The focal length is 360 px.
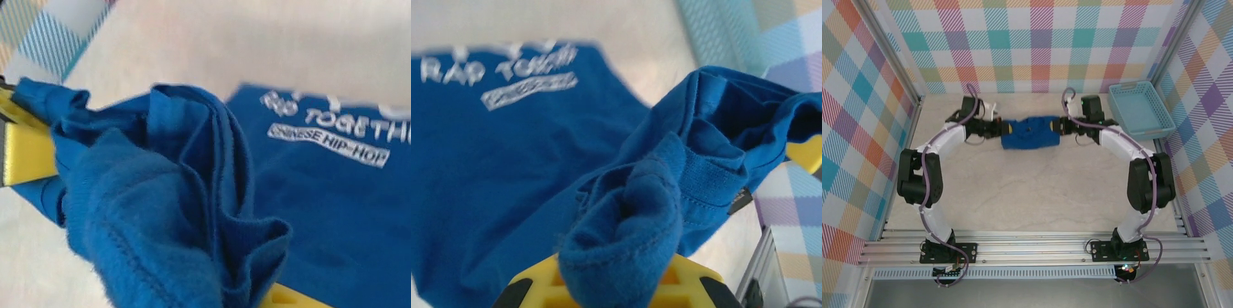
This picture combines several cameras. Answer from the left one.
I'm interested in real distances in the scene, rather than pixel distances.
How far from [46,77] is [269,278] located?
2.357 feet

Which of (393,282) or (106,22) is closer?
(393,282)

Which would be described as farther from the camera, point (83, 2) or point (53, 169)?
point (83, 2)

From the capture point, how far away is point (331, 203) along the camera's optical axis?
0.802 feet

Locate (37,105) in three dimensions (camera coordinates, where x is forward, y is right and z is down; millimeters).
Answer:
(202, -90, -26)

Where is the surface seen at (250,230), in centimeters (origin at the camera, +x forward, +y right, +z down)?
(8.0, 1.0, 1.7)

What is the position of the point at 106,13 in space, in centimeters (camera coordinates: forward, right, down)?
(73.6, -19.4, -27.8)

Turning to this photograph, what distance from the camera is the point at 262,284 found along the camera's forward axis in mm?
77

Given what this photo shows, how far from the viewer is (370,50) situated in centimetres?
30.1

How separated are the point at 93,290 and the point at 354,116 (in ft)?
1.045

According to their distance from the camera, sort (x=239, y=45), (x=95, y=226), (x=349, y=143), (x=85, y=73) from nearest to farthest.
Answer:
(x=95, y=226)
(x=349, y=143)
(x=239, y=45)
(x=85, y=73)

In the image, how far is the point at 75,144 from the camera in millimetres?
173

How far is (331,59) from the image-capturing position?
32.3cm

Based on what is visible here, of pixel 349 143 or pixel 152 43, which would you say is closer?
pixel 349 143

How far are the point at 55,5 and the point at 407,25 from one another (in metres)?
0.605

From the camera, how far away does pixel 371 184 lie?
0.237m

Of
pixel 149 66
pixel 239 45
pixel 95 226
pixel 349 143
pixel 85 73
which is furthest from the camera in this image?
pixel 85 73

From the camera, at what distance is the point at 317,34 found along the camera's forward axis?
1.133 feet

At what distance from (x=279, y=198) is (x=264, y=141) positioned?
59 millimetres

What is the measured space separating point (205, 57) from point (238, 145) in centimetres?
34.9

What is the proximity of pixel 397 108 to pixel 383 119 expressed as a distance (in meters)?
0.017

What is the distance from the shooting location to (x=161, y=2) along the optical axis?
1.845 ft

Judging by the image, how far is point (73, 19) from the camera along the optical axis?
70.2 cm
